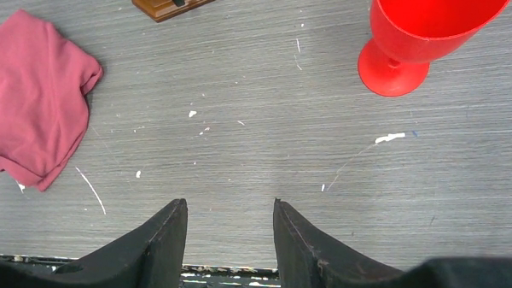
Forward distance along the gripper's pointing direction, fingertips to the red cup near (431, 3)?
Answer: 20.9cm
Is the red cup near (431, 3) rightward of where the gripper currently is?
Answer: yes
